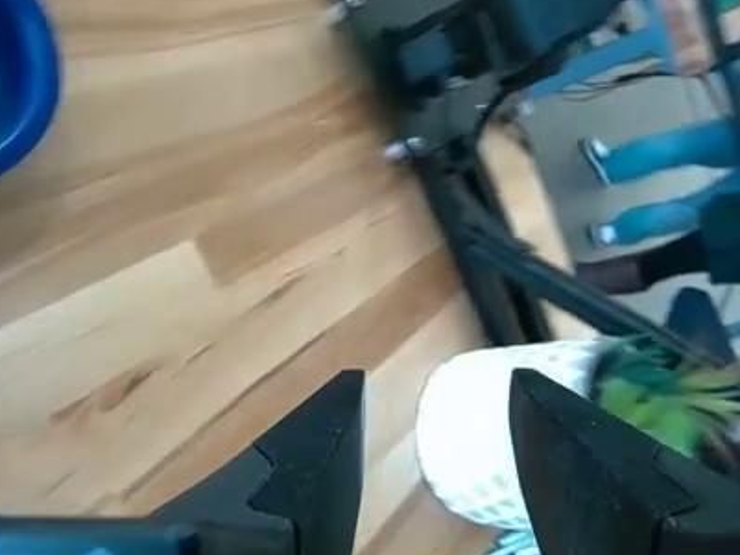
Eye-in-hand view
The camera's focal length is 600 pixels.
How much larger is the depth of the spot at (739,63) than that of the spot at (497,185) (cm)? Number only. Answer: 81.7
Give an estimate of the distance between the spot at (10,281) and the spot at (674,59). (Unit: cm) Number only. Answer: 146.5
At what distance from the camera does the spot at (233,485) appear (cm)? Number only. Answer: 6.4
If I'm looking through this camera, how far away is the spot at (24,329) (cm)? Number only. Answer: 27.1
